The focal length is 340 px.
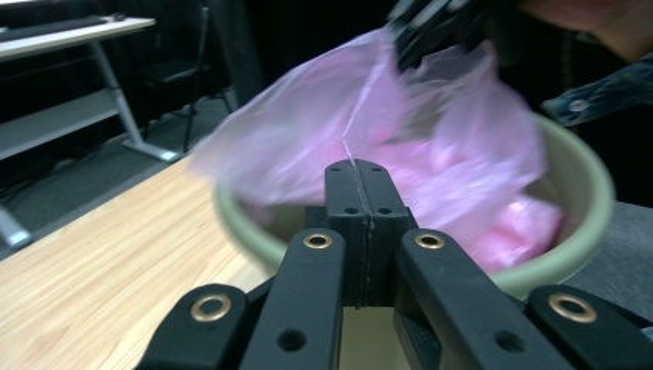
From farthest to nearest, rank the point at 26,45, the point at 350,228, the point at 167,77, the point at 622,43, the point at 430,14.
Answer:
the point at 167,77 > the point at 26,45 > the point at 622,43 > the point at 430,14 > the point at 350,228

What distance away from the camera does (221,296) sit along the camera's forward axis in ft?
0.198

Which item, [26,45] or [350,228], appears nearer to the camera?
[350,228]

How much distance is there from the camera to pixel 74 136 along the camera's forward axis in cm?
190.8

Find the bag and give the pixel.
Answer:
[361,122]

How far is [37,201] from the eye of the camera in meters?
1.673

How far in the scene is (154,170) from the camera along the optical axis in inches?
72.79

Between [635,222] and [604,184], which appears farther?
[635,222]

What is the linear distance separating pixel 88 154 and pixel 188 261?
2069mm

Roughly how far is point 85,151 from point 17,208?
48.1cm

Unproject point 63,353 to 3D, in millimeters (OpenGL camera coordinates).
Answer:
(-252, -161, -319)

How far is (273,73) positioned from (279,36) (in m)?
0.192

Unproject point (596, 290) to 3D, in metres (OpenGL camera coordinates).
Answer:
(0.868, -0.338, -1.065)

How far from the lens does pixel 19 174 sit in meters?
1.745

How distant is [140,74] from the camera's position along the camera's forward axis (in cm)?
188.8

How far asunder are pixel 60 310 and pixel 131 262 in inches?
3.16

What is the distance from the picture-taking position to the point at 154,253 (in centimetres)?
42.1

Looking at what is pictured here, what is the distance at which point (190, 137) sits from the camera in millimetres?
2091
